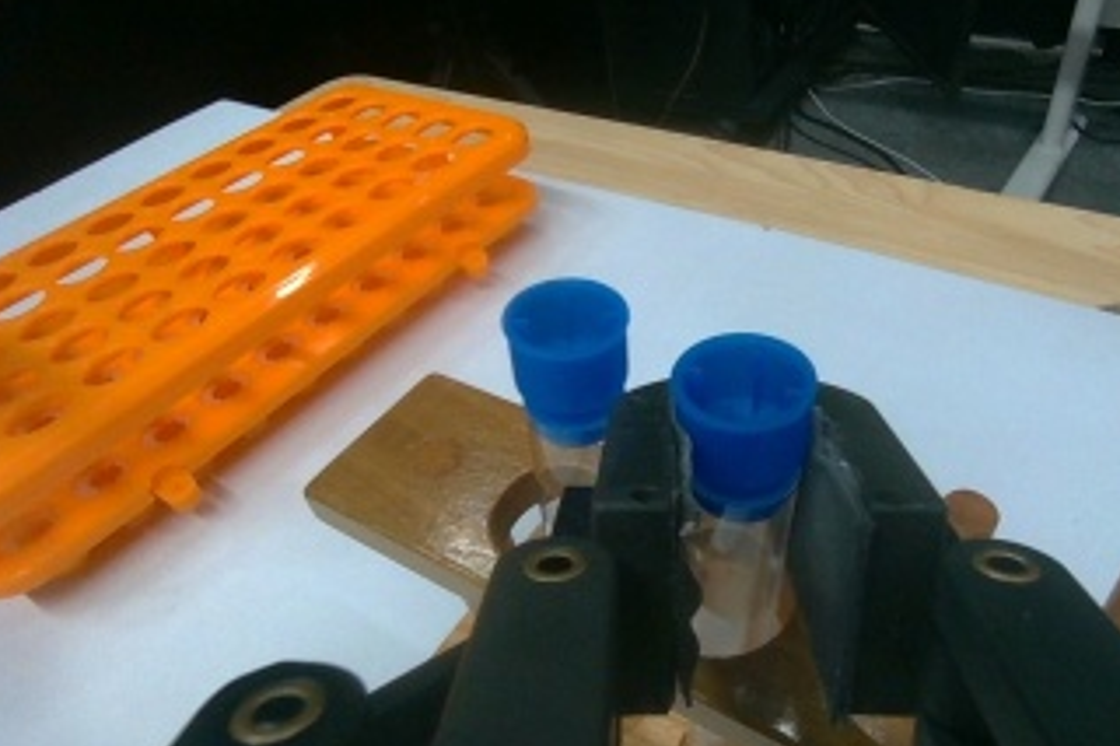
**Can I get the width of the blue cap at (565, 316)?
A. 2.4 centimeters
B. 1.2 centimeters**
B

